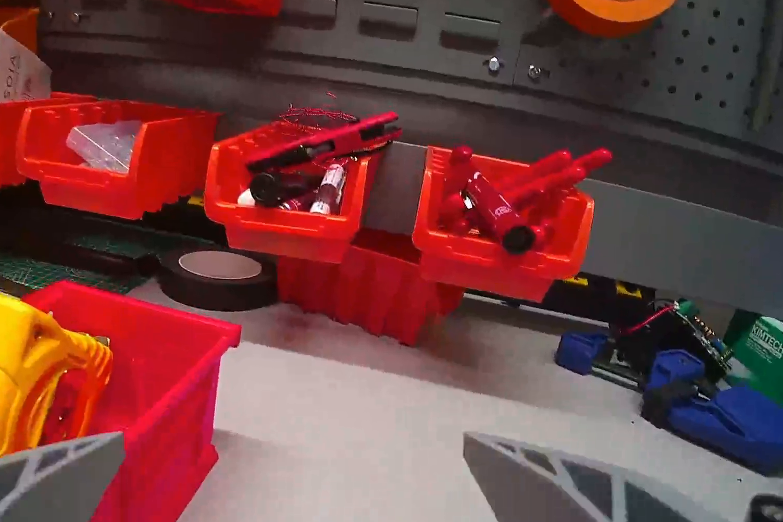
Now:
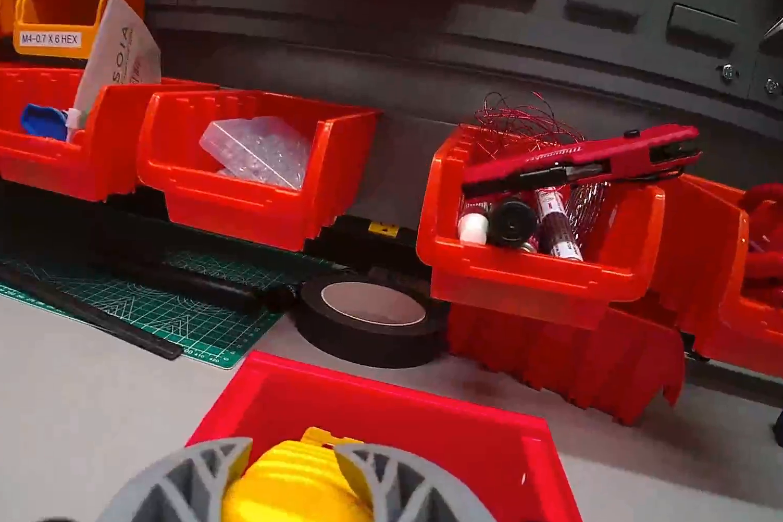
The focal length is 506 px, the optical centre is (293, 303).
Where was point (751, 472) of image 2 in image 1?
[512, 378]
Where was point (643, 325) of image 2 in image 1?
[398, 262]
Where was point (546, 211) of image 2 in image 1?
[322, 182]
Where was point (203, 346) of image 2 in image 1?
hidden
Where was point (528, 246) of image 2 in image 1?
[286, 206]
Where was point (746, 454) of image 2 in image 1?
[515, 366]
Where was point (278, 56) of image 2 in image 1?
[145, 71]
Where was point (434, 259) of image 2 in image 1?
[219, 218]
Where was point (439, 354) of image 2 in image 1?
[274, 301]
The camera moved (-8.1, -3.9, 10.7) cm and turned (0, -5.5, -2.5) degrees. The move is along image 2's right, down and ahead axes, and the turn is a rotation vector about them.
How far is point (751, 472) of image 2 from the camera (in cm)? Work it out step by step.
Same point in image 1: (512, 378)
Lens distortion: too large to triangulate
Depth by eye: about 27.2 cm
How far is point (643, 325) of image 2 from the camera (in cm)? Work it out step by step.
Same point in image 1: (398, 262)
Lens distortion: too large to triangulate
Depth by eye: about 27.8 cm
